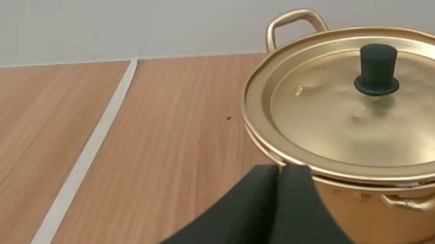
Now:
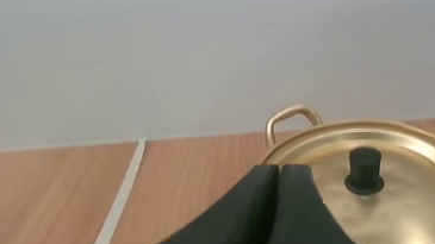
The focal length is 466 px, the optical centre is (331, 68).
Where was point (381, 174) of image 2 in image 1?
[396, 76]
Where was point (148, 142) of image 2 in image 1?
[140, 61]
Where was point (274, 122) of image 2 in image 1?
[275, 26]
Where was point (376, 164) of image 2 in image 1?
[390, 61]
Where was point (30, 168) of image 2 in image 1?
[14, 84]
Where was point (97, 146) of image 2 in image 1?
[86, 64]
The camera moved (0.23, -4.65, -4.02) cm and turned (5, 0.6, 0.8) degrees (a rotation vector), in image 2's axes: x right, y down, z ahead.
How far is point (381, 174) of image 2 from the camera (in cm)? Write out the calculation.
In image 1: (396, 76)
Lens distortion: small
With the camera's turn undone = (396, 76) rotated by (-5, -0.6, -0.8) degrees = (392, 116)
Parallax in y = 116 − 174 = -58 px
Pixels from centre = 116 − 68 = 48 px
Depth = (focal length × move down − pixels from centre × move ahead) / parallax = (466 × (-4.65) − 48 × (-4.02)) / (-58) = (-2166.9 − (-192.96)) / (-58) = -1973.94 / (-58) = 34.0 cm
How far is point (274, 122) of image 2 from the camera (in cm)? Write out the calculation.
In image 1: (275, 26)
Lens distortion: small
With the camera's turn undone = (275, 26) rotated by (-5, -0.6, -0.8) degrees = (270, 68)
Parallax in y = 68 − 122 = -54 px
Pixels from centre = 68 − 68 = 0 px
Depth = (focal length × move down − pixels from centre × move ahead) / parallax = (466 × (-4.65) − 0 × (-4.02)) / (-54) = (-2166.9 − 0) / (-54) = -2166.9 / (-54) = 40.1 cm
